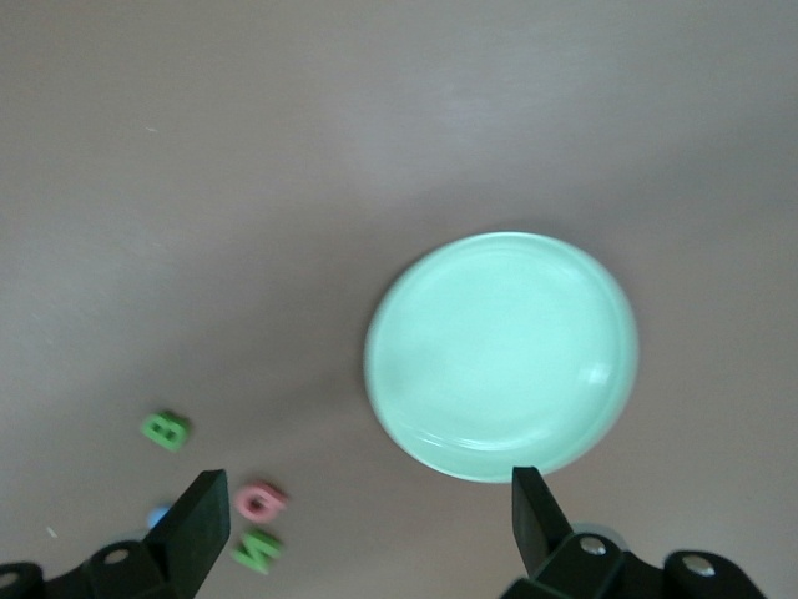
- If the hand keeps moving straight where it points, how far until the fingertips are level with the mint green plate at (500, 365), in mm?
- The mint green plate at (500, 365) is 217 millimeters ahead.
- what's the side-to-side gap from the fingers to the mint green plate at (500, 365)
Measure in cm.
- Should be 9.1 centimeters to the right.
